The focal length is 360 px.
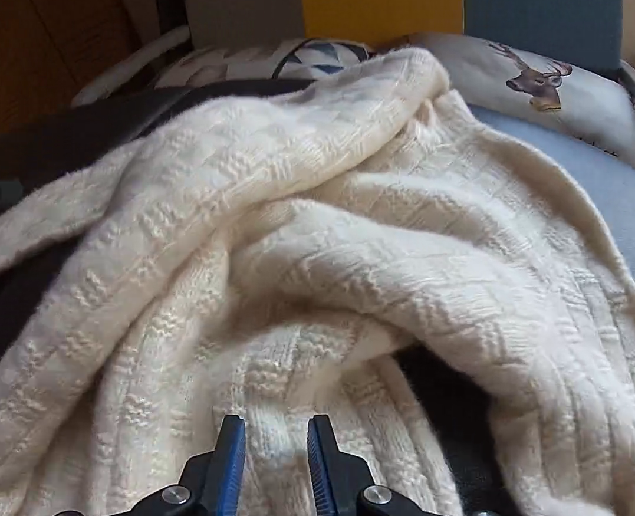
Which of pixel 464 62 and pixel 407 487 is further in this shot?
pixel 464 62

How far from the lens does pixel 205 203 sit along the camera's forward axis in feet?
0.52

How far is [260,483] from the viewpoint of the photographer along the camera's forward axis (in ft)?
0.38

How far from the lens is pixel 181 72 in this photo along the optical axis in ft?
2.39

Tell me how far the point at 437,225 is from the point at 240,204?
0.11 m

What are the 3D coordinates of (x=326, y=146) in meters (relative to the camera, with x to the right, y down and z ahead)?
(0.006, -0.063, 0.199)

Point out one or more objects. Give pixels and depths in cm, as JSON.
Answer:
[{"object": "cream knit sweater", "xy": [313, 282], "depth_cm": 15.3}, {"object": "long sleeve", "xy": [59, 211], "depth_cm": 27.1}]

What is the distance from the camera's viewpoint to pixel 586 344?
0.14 meters

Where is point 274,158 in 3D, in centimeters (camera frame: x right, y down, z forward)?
(-2.1, -5.1, 17.9)

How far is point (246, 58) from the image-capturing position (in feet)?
2.28

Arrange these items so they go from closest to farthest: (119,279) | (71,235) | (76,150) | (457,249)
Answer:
(119,279) < (457,249) < (71,235) < (76,150)

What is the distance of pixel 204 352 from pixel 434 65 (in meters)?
0.29

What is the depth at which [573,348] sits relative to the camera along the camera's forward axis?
0.14 metres

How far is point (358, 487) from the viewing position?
77mm

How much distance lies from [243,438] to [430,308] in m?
0.09

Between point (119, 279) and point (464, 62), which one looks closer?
point (119, 279)

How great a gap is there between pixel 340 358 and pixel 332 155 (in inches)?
4.52

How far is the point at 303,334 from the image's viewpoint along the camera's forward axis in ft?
0.48
